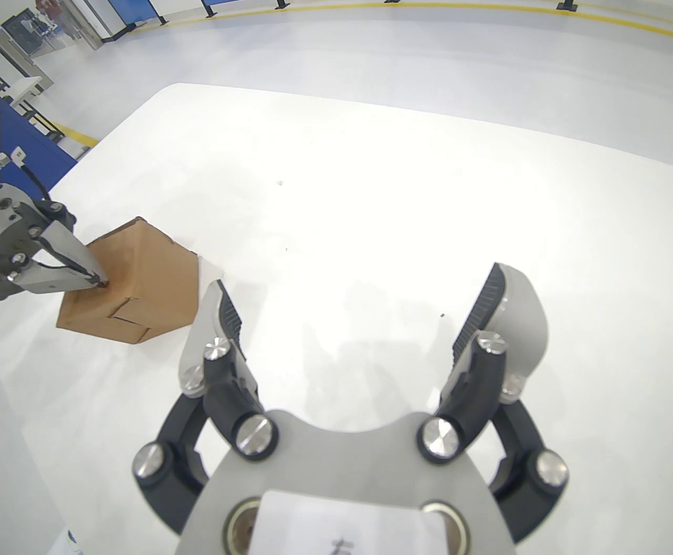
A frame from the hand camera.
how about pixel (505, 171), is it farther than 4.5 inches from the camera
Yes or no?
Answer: Yes
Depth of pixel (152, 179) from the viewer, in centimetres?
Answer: 39.3 centimetres
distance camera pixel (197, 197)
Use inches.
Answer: 13.7 inches
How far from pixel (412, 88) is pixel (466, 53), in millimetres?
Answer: 502 millimetres
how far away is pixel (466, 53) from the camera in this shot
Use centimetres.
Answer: 160.8 centimetres
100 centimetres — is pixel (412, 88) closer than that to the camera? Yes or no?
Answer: No
